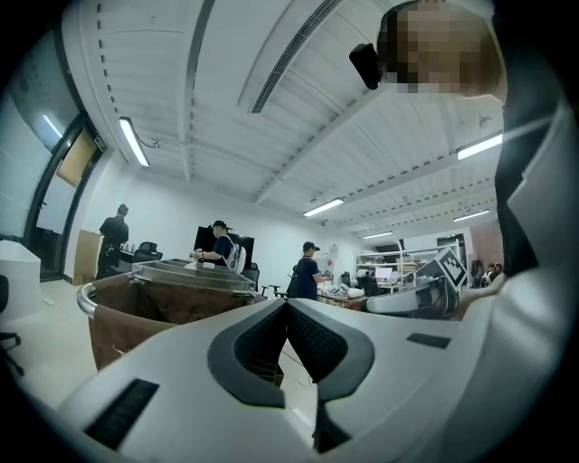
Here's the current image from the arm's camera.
the point at (x=251, y=331) camera depth	0.06 m
depth at the point at (x=282, y=182)	2.80 m
the point at (x=277, y=272) depth	3.65 m
farther object (the point at (x=386, y=278) | the point at (x=278, y=174))	the point at (x=386, y=278)
farther of the point at (x=248, y=167) and the point at (x=281, y=147)	the point at (x=248, y=167)
distance from the point at (x=278, y=174) to the point at (x=251, y=331)	2.98 m
